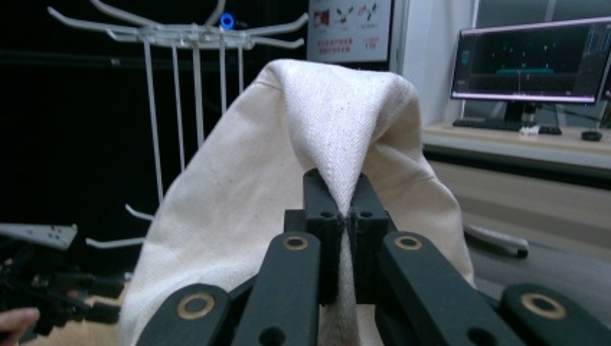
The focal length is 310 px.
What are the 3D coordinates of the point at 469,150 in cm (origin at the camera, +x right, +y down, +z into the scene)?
(66.9, -9.0, 127.3)

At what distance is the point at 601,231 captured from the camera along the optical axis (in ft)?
3.55

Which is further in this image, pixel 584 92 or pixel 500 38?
pixel 500 38

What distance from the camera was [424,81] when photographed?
1390 mm

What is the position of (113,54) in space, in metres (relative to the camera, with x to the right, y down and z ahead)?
(-0.704, -0.436, 1.142)

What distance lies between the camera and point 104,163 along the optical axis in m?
1.21

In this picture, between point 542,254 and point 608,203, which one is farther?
point 542,254

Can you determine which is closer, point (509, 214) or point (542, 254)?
point (509, 214)

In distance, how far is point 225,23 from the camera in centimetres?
145.5

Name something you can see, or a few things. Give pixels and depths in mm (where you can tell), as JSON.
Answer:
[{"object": "monitor", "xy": [533, 62], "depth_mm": 1378}, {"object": "cap", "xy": [301, 144]}]

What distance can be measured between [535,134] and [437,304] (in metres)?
1.53

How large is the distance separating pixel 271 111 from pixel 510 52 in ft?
5.48

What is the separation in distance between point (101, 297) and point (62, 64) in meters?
0.97

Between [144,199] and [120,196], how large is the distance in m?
0.10

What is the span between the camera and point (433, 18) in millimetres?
1322

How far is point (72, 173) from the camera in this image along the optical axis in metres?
1.14

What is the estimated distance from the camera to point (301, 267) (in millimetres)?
63

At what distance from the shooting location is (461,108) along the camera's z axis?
1.81 m
